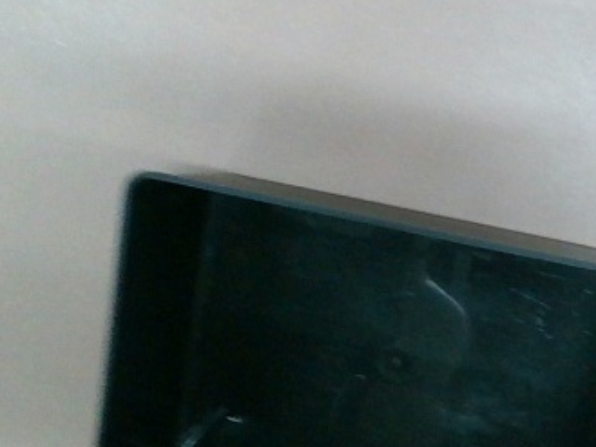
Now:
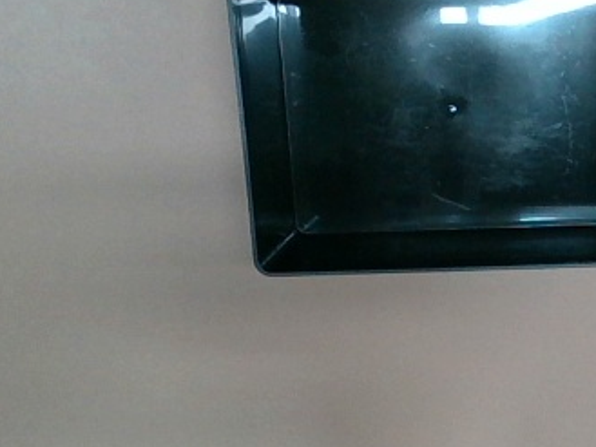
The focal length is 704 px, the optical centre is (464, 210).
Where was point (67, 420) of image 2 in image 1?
out of view
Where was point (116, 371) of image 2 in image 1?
out of view
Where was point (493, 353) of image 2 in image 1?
out of view
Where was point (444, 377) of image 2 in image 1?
out of view
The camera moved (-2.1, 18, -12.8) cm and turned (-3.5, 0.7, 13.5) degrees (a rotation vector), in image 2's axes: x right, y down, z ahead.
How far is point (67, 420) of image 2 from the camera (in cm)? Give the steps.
Same point in image 1: out of view, so can't triangulate
Depth ≈ 72.0 cm
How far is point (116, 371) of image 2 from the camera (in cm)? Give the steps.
Same point in image 1: out of view, so can't triangulate
Depth ≈ 70.6 cm
